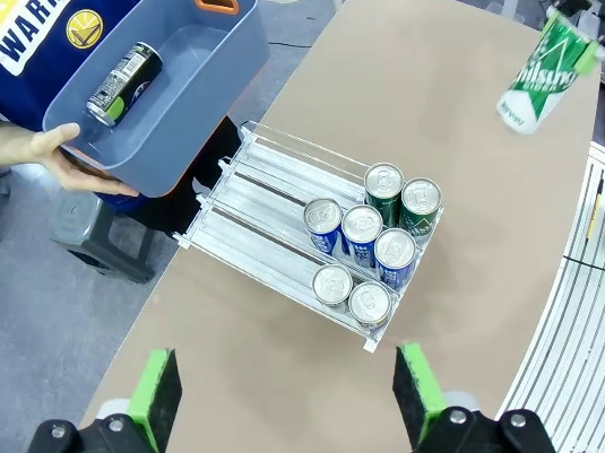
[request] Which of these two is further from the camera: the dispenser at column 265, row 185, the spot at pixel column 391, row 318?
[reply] dispenser at column 265, row 185
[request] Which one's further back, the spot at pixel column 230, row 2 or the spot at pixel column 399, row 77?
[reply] spot at pixel column 399, row 77
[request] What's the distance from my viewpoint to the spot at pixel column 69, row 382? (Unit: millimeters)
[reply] 1574
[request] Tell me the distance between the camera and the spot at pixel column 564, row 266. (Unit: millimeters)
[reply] 686
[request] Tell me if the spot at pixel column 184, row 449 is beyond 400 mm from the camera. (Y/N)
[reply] Y
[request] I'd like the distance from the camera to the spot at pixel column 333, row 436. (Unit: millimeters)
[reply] 554
